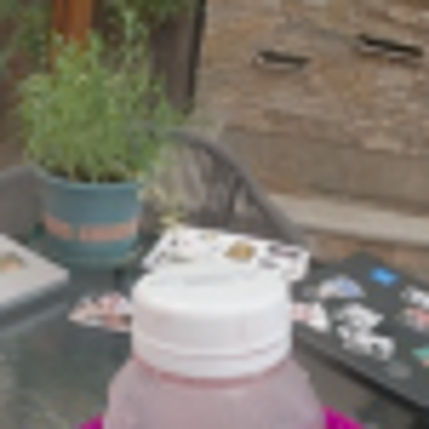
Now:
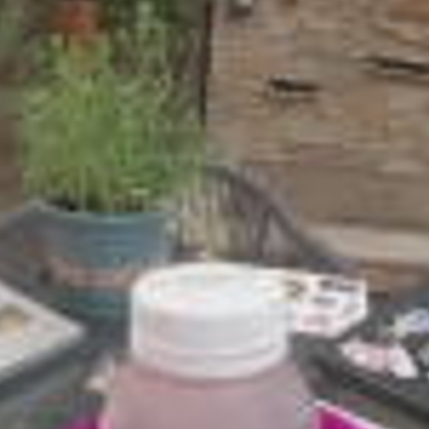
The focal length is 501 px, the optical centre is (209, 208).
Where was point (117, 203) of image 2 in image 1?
[100, 173]
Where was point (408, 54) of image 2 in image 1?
[398, 36]
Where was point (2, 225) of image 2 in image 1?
[0, 183]
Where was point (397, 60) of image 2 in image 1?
[386, 40]
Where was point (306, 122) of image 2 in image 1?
[292, 94]
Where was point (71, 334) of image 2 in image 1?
[58, 277]
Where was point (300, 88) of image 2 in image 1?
[288, 60]
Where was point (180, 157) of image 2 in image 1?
[153, 139]
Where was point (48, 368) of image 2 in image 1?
[40, 304]
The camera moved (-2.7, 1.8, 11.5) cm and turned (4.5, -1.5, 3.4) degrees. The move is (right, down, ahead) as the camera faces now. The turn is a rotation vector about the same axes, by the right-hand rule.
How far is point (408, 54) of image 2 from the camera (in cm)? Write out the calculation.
Match in image 1: (398, 36)
Lens distortion: too large to triangulate
Estimated depth ≈ 297.0 cm
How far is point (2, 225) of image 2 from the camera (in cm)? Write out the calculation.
Match in image 1: (0, 183)
Lens distortion: too large to triangulate
Estimated depth ≈ 84.0 cm
